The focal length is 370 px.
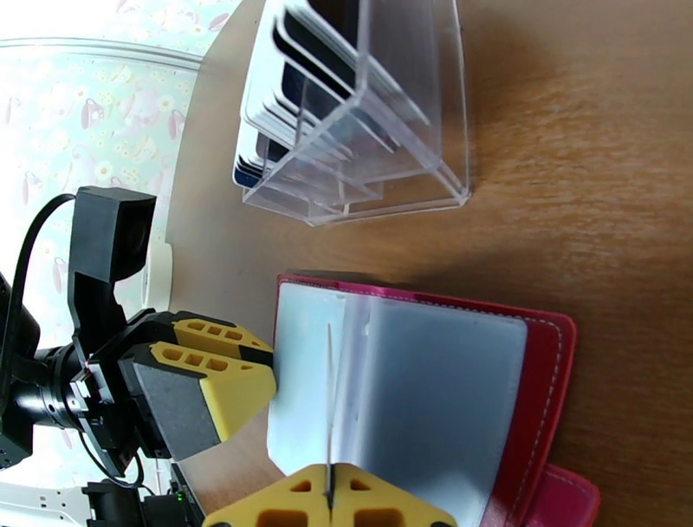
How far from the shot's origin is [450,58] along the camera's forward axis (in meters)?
0.11

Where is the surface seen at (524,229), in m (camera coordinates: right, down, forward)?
(0.053, -0.016, 0.095)

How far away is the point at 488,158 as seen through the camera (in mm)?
105

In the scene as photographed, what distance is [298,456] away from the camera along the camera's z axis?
0.533ft

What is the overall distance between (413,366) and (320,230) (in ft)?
0.30

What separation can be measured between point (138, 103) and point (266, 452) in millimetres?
670

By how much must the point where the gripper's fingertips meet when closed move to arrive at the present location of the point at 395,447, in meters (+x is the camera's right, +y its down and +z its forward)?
(0.016, 0.008, 0.029)

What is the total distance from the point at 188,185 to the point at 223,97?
14.3 cm

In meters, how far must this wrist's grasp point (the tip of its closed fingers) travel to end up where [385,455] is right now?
0.04

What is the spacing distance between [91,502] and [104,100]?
26.53 inches

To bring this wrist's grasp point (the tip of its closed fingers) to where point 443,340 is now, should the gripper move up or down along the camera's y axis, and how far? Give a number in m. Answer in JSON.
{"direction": "up", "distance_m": 0.032}

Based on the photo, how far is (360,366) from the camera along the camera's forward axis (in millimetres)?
136

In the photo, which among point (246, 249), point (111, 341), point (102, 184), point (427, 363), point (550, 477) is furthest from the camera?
point (102, 184)

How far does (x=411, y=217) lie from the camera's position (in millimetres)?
133

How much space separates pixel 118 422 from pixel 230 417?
0.202 feet

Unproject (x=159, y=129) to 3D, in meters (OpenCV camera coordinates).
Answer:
(-0.355, -0.303, 0.589)

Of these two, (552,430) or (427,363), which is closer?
(552,430)

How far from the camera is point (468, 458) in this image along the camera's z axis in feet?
0.32

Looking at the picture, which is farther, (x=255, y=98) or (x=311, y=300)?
(x=311, y=300)

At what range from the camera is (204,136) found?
432 mm

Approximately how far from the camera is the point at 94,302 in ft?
0.53

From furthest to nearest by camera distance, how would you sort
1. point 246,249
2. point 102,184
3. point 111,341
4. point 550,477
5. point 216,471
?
point 102,184 → point 216,471 → point 246,249 → point 111,341 → point 550,477

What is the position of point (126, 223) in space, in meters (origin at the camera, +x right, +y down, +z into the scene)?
(-0.103, -0.030, 0.149)

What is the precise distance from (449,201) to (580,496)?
4.04 inches

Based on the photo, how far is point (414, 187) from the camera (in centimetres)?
13.2

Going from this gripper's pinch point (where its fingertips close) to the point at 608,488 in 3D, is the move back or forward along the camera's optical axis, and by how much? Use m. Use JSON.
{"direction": "back", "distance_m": 0.027}
